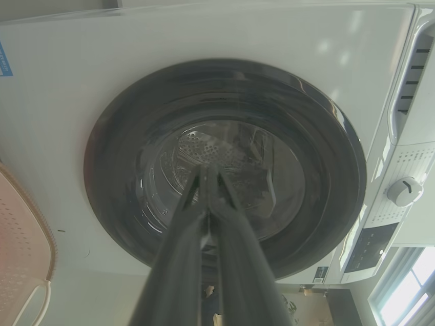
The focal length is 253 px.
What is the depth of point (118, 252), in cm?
61.6
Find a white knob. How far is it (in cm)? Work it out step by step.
Position in the image: (404, 191)
Opposite edges: (394, 202), (416, 180)
Apparent size = sqrt((416 - 394)^2 + (202 - 180)^2) = 31 px
Real size: about 5.9 cm
Depth = focal length * real size / apparent size = 253 * 5.9 / 31 = 48.2 cm
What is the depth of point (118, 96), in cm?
36.7
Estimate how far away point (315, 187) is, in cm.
42.9
